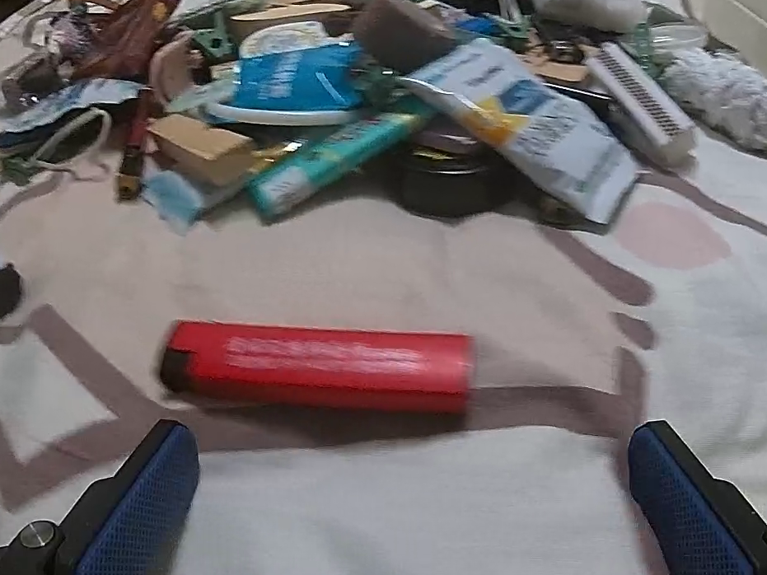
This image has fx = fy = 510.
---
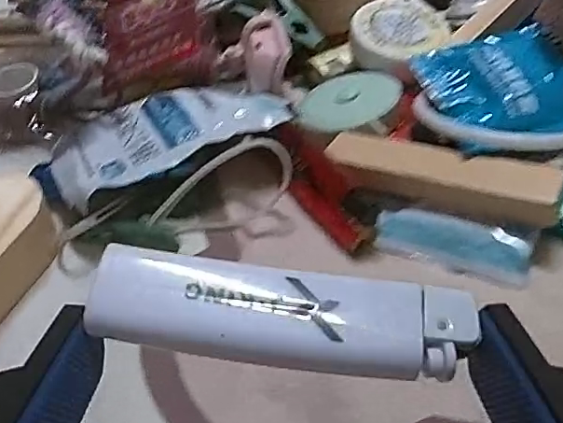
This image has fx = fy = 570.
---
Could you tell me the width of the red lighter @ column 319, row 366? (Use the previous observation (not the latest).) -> 19 mm
